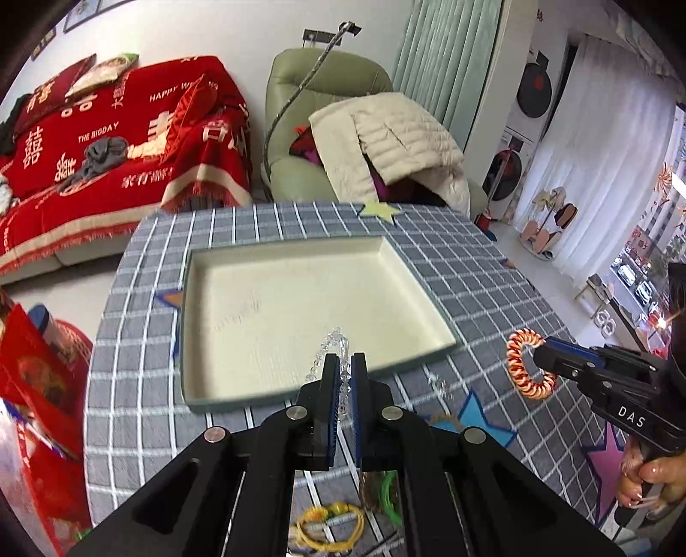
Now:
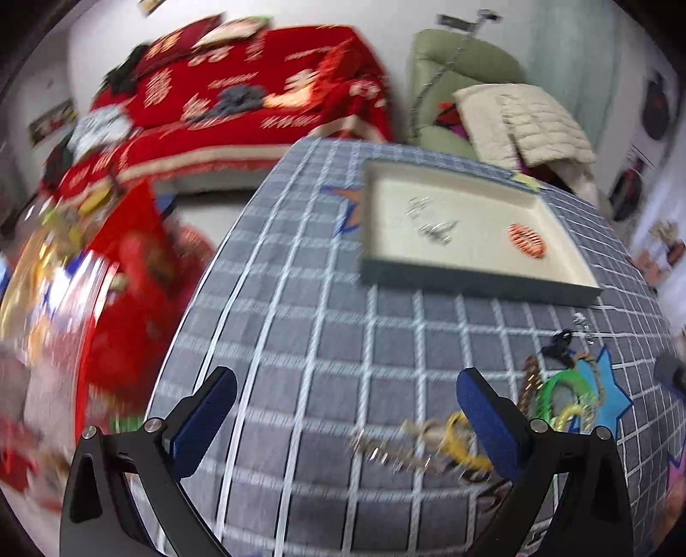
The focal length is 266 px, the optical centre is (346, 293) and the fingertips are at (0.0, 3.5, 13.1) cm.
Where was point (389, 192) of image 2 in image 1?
[218, 284]
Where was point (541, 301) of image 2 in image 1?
[384, 375]
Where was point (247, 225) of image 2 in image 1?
[101, 361]
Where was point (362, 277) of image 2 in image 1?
[193, 410]
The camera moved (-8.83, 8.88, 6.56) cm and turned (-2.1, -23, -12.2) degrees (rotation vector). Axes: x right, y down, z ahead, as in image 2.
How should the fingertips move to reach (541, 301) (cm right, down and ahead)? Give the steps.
Match in image 1: (384, 375)
Lens distortion: too large to triangulate
Depth ≈ 21.7 cm
Right of the camera ≈ 19.9 cm
Down from the camera ≈ 0.9 cm
Offset = (right, down, depth) − fingertips = (19.9, 0.9, 21.7) − (0.0, 3.5, 13.1) = (19.9, -2.6, 8.6) cm
Is that point where the fingertips would close? no
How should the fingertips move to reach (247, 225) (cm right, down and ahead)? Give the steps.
Match in image 1: (101, 361)
Lens distortion: too large to triangulate
Depth ≈ 27.3 cm
Right of the camera ≈ -11.0 cm
Down from the camera ≈ -7.5 cm
Offset = (right, down, depth) − fingertips = (-11.0, -7.5, 27.3) − (0.0, 3.5, 13.1) = (-11.0, -11.0, 14.2) cm
Is that point where the fingertips would close? no
